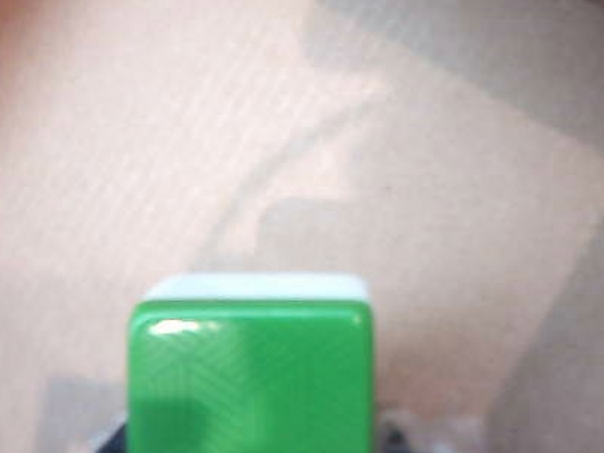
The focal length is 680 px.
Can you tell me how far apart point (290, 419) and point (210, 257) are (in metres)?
0.071

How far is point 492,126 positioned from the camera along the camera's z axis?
0.136m

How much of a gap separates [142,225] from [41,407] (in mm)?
46

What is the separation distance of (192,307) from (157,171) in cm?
7.7

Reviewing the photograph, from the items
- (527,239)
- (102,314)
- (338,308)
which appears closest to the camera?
(338,308)

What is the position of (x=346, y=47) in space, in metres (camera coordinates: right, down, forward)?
(0.010, -0.039, 0.144)

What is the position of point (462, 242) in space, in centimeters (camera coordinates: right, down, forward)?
(3.2, 0.3, 13.6)

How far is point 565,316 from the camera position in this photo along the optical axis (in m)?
0.130

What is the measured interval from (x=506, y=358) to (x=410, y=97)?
0.182ft

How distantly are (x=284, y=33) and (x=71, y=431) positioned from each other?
0.325ft

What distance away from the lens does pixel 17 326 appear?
160mm

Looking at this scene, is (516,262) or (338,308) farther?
(516,262)

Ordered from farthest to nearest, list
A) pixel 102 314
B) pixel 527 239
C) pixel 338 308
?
pixel 102 314 → pixel 527 239 → pixel 338 308

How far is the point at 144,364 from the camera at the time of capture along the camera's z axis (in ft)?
0.274

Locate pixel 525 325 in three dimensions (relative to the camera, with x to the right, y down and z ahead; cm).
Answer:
(4.3, 1.9, 13.2)

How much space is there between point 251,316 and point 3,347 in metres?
0.101

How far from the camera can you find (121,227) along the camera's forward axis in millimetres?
156

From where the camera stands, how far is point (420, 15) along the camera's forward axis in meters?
0.140

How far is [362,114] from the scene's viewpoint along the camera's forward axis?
0.468 ft

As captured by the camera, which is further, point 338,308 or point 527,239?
point 527,239

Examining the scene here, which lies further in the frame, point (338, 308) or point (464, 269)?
point (464, 269)

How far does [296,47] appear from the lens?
5.80 inches

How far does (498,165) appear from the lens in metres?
0.135
